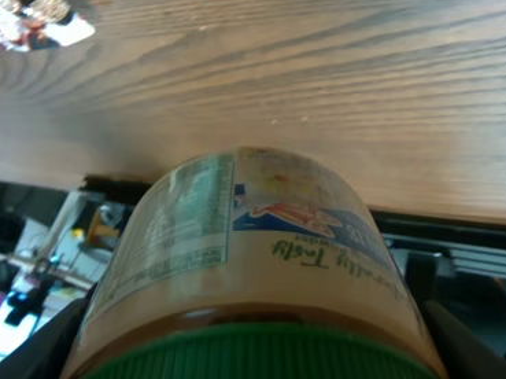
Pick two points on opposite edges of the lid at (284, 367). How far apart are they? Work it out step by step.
Real size ≈ 4.8 cm
Edge pixels: (102, 367), (423, 367)
Apparent size = 423 - 102 = 321 px
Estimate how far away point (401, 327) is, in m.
0.072
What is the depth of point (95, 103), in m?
0.347
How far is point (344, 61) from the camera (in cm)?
21.5
